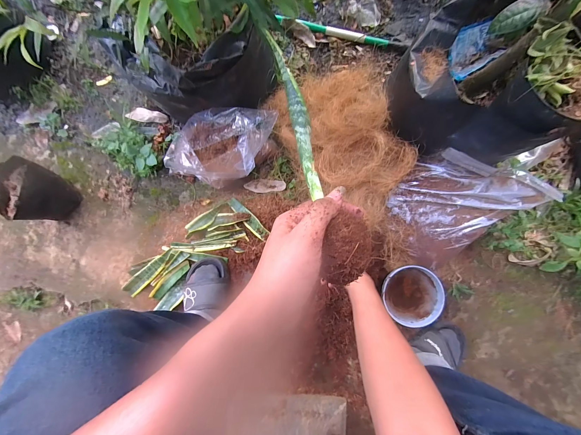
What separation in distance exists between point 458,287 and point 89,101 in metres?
1.237

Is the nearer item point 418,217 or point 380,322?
point 380,322

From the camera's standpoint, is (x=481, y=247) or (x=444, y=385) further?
(x=481, y=247)

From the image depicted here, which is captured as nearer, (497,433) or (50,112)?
(497,433)

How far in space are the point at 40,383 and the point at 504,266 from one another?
91.0 cm

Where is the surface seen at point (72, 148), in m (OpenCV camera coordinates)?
(-0.673, -0.212, 0.773)

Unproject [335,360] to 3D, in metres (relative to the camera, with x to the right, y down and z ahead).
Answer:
(0.120, 0.382, 0.667)

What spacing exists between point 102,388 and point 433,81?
25.81 inches

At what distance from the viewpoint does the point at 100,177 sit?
0.753 metres

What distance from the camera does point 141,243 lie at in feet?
2.368

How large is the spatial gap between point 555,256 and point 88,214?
130.6 centimetres

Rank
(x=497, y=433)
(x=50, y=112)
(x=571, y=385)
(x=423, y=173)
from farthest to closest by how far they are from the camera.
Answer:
(x=50, y=112), (x=571, y=385), (x=423, y=173), (x=497, y=433)

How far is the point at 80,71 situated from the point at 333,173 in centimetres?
91.0

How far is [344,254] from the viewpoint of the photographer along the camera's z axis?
210 millimetres

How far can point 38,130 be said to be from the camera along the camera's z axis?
0.767m

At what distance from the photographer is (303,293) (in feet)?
0.642

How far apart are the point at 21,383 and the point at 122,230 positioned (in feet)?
1.962

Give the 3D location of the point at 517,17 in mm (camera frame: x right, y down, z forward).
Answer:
(385, -341, 426)

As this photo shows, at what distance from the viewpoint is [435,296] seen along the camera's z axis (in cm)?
63.0

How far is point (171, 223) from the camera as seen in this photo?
0.726m

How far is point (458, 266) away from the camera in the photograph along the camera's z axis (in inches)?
26.79

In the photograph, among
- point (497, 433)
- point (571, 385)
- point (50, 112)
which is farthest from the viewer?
point (50, 112)

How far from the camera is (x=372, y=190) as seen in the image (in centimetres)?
57.0
